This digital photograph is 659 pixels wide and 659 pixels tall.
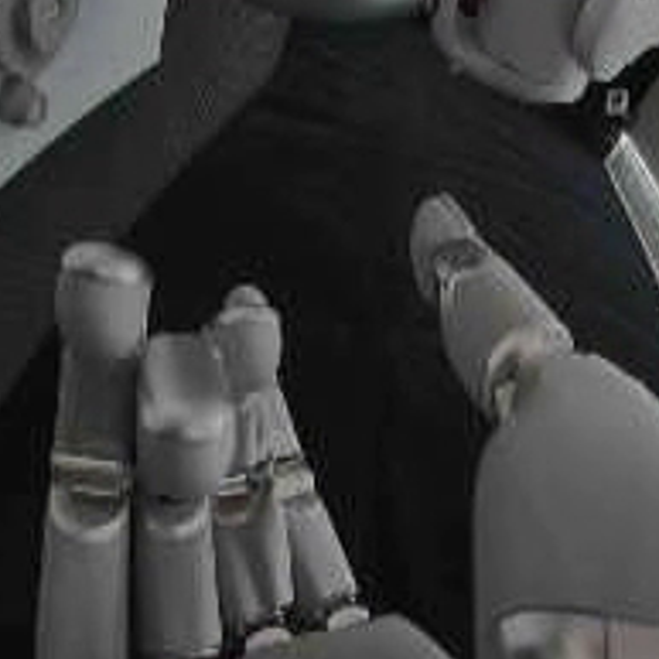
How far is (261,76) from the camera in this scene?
63.3cm

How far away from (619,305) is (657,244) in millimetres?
597

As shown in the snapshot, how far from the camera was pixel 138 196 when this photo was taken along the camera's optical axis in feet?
1.329

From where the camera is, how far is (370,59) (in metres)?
1.626

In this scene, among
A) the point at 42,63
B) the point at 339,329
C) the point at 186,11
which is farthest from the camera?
the point at 339,329

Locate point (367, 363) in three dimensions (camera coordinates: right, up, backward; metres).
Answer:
(0.071, -0.051, -0.875)

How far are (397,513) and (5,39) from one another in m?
0.711

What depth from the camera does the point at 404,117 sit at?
4.876ft

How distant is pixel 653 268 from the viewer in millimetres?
1673

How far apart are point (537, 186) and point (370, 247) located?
3.018ft

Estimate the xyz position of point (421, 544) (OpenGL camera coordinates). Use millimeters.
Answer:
(148, -280, -709)

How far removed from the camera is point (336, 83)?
1.448m

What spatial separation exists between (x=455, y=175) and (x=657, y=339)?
0.844 m

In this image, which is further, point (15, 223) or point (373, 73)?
point (373, 73)

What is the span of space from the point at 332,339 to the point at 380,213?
383 millimetres

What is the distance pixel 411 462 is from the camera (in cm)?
79.0

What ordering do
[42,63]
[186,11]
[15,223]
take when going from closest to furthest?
1. [42,63]
2. [15,223]
3. [186,11]

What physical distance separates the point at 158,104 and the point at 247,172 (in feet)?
2.299

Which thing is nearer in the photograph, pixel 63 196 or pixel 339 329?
pixel 63 196

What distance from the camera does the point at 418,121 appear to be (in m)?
1.509

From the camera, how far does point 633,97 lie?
2005 millimetres

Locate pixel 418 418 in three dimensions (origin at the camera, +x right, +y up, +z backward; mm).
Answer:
(165, -132, -844)

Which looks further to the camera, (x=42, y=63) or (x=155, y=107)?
(x=155, y=107)
